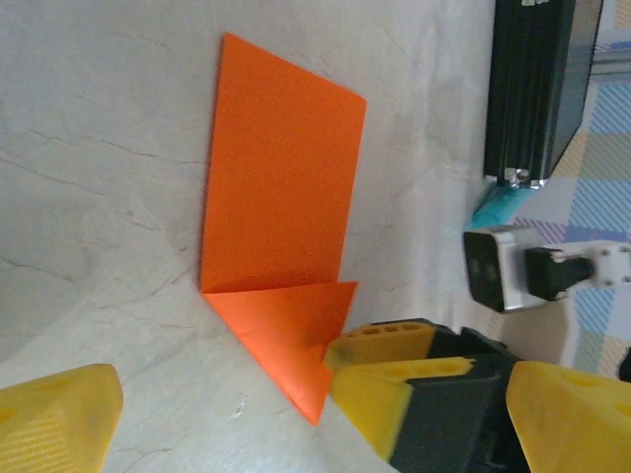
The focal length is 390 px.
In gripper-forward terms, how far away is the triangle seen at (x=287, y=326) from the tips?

8.3 cm

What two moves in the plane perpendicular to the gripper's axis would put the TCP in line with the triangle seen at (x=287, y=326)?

left by 1.2 cm; down by 5.0 cm

